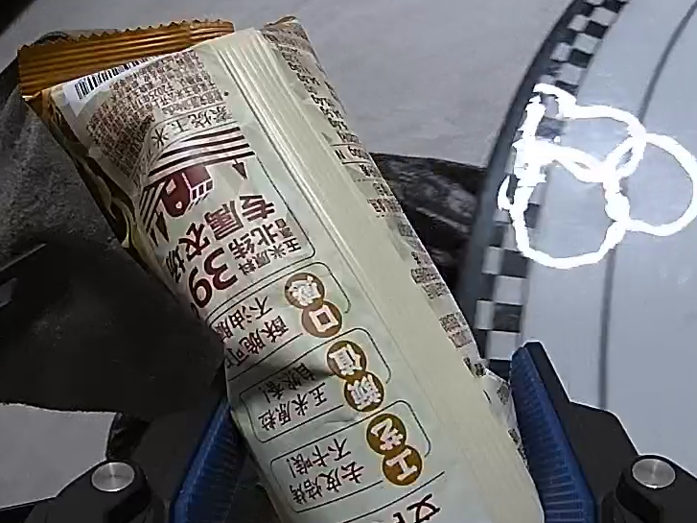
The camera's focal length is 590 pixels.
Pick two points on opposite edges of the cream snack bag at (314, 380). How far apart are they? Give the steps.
Physical size ≈ 4.3 cm
Endpoints: (234, 419), (459, 311)
Size in pixels = √((459 - 234)² + (419 - 311)²) = 250 px
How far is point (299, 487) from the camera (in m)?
0.087
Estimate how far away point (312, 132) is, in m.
0.109
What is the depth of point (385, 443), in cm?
8.6
